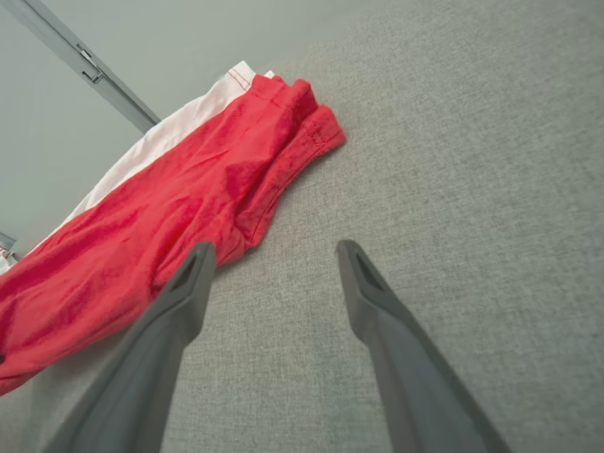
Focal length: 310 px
Q1. Which lies at the greater depth: pixel [493, 16] or pixel [43, 139]? Use a full sentence.
A1. Between pixel [493, 16] and pixel [43, 139], the object deeper in the scene is pixel [43, 139].

Q2. what is distance of pixel [174, 173] to the camera
Use a full sentence.
A2. The depth at pixel [174, 173] is 237 mm.

Q3. What's the camera's distance to pixel [197, 282]? Use a full sentence.
A3. The estimated depth of pixel [197, 282] from the camera is 82 mm.

Q4. How far is pixel [197, 282] from pixel [43, 139]? Use a full sentence.
A4. distance from pixel [197, 282] to pixel [43, 139] is roughly 930 mm

